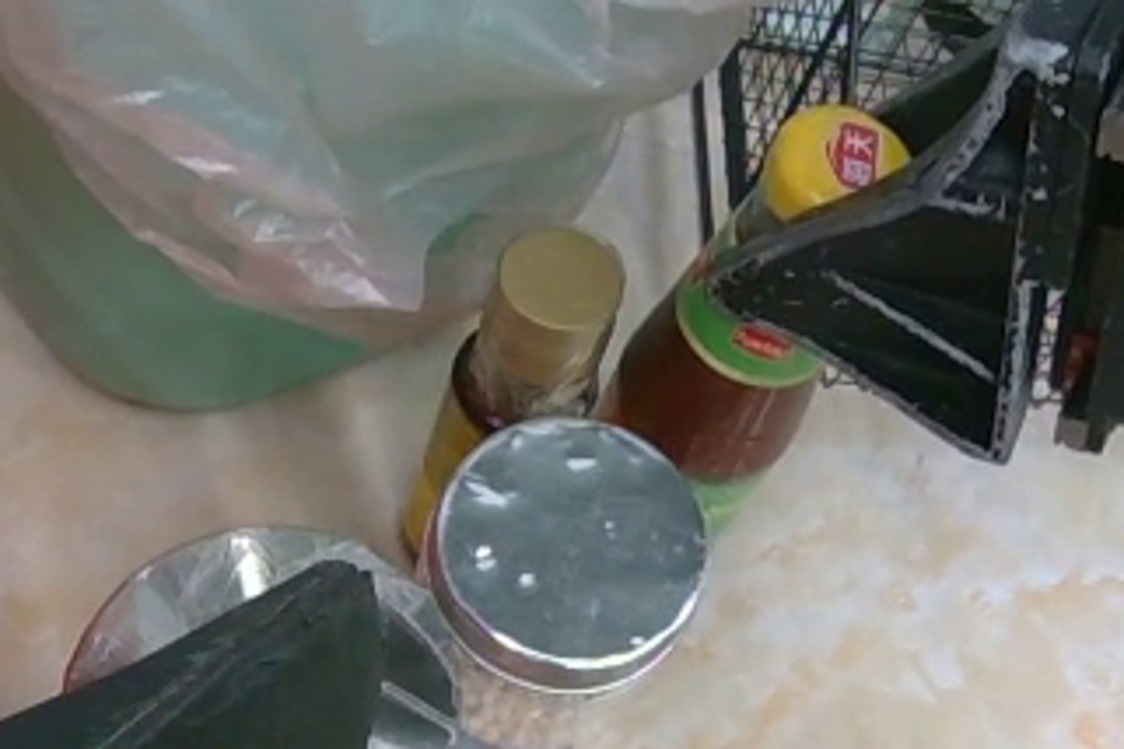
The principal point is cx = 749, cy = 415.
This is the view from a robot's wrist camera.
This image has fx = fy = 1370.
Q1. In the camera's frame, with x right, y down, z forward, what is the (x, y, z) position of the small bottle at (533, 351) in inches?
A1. [-1.9, -0.6, 12.2]

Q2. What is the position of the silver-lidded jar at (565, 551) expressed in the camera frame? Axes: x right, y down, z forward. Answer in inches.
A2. [-1.5, 1.1, 11.0]

